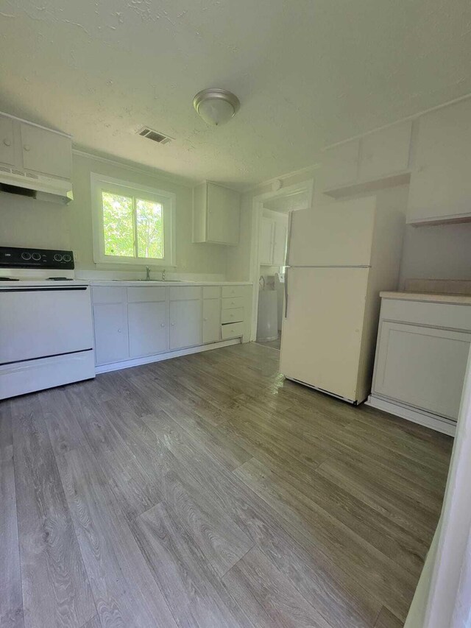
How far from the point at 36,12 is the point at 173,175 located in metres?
2.19

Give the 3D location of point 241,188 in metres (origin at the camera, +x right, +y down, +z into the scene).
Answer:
(0.09, -1.97, 3.98)

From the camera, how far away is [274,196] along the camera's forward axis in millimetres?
3643

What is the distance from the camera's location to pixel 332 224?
84.0 inches

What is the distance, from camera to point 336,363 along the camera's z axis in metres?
2.22

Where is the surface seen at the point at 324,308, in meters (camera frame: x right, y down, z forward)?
(0.79, -0.05, 2.26)

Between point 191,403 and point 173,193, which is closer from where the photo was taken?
point 191,403

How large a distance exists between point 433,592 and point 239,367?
8.19 feet

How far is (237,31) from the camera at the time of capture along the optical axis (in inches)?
56.0

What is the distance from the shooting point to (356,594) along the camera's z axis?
88cm

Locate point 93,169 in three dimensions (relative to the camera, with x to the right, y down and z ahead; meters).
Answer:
(-1.68, -1.71, 3.01)

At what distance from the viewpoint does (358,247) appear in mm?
1997

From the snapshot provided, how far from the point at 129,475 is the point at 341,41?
270 cm

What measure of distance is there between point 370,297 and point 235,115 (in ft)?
6.18

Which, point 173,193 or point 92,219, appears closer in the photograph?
point 92,219

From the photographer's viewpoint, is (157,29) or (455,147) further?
(455,147)

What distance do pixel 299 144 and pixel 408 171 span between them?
105cm

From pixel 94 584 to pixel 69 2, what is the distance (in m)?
2.56

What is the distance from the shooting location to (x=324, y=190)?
2732 mm

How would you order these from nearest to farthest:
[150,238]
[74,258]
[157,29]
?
[157,29]
[74,258]
[150,238]

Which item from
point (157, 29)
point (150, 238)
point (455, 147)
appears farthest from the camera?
point (150, 238)

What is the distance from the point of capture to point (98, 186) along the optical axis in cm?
308

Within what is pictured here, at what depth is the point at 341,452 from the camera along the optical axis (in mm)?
1596
